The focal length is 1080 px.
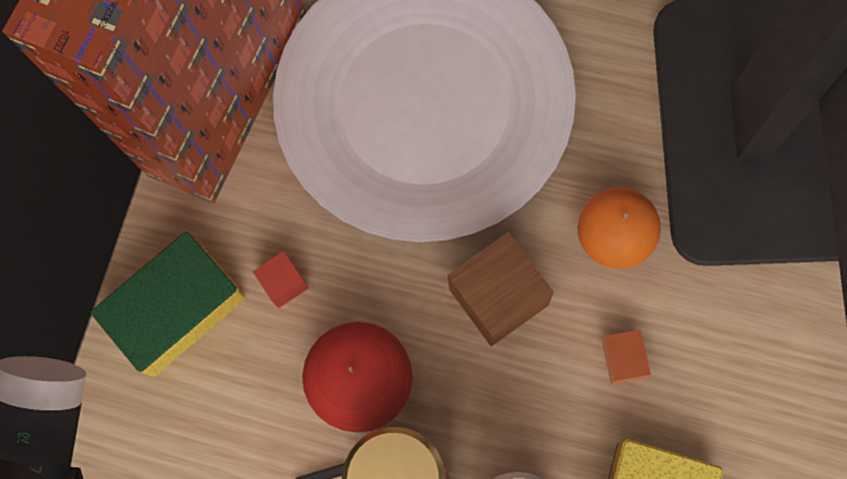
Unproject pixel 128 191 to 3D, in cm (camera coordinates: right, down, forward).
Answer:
(-42.8, -7.0, 156.3)

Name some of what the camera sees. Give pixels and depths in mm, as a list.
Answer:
- sponge [168,305]: 798 mm
- plate [423,111]: 861 mm

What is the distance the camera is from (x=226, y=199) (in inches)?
33.68

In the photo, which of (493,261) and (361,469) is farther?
(493,261)

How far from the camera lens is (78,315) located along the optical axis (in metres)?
1.500

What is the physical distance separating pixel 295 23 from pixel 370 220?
6.99 inches

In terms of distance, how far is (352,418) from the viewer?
750mm

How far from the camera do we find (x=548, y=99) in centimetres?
84.7

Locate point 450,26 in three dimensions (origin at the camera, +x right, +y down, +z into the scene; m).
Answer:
(0.022, -0.174, 0.877)

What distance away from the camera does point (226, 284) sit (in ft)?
2.623

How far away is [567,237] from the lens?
835 millimetres

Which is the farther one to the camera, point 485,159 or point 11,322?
point 11,322

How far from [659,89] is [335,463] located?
0.385 m

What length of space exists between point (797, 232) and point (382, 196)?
318mm

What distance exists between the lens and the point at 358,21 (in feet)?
2.872

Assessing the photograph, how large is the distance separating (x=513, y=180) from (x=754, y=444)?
0.266 meters

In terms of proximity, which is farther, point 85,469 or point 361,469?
point 85,469

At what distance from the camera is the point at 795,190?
2.707 ft
